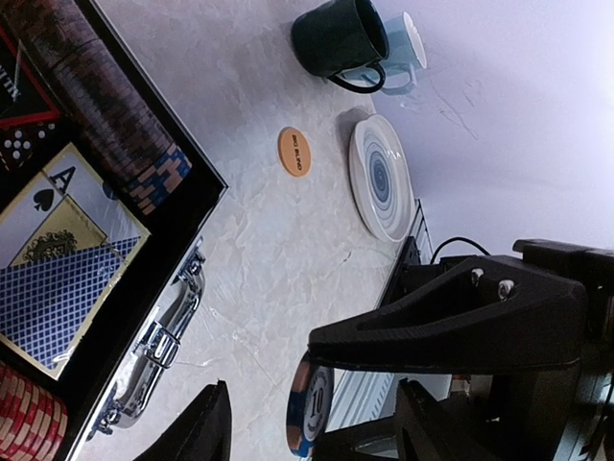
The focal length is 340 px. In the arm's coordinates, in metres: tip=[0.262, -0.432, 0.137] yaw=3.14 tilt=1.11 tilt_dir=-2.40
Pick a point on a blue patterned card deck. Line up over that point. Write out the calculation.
Blue patterned card deck: pixel (71, 239)
Where the gripper would land: (312, 398)
Error right in the picture ≈ -0.041 m
Error up in the picture ≈ 0.055 m
Picture right, in the arm's axes = (cos(yaw), sin(yaw)) = (cos(3.14), sin(3.14)) = (-1.000, 0.002)
Picture up, in the arm's axes = (-sin(yaw), cos(yaw)) = (-0.002, -1.000)
Move = error right × picture right + error up × picture up = -0.041 × (-1.000, 0.002) + 0.055 × (-0.002, -1.000) = (0.041, -0.055) m
Goal = tip + move = (0.262, -0.432) + (0.041, -0.055) = (0.303, -0.487) m
Distance to move = √(0.041² + (-0.055)²) = 0.069 m
Lined up already (within 0.02 m)? 0.069 ≥ 0.02, so no
